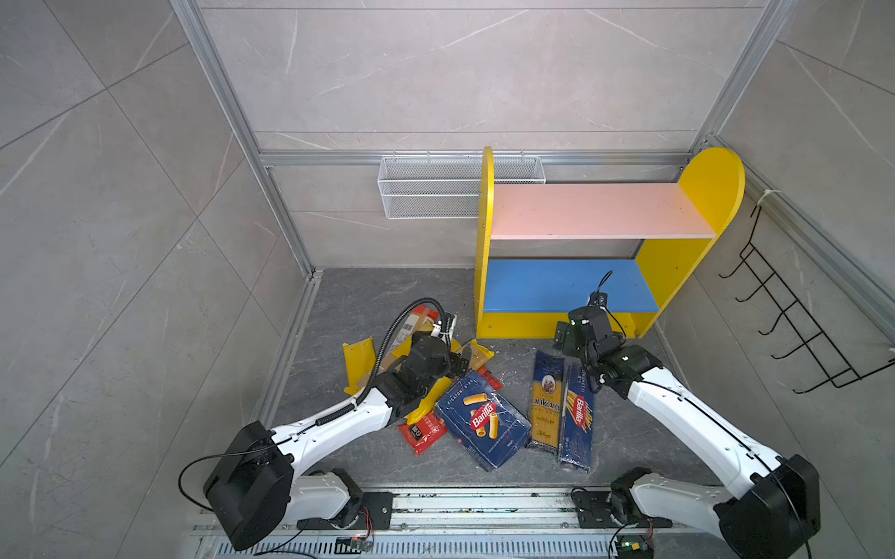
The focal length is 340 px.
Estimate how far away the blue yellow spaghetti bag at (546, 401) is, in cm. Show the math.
Endpoints: (544, 450), (548, 352)
Real size ~ 26.7 cm
Size in the image = sqrt((548 - 544)**2 + (450 - 352)**2) = 98 px
Depth = focal length * real size / size in the image = 340 * 26.7 / 98 = 92.6 cm
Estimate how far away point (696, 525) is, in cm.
52.0
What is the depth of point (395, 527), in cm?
74.4
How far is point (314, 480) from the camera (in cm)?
57.7
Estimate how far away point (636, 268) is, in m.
1.043
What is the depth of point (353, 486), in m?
0.665
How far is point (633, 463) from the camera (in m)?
0.818
